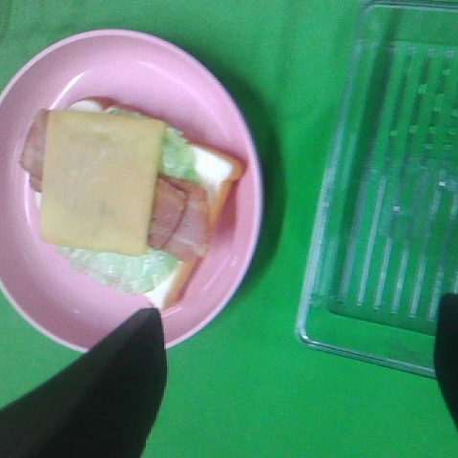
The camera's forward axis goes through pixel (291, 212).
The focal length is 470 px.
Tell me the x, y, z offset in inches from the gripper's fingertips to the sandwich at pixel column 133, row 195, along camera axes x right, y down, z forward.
(-3.9, -1.6, 7.0)

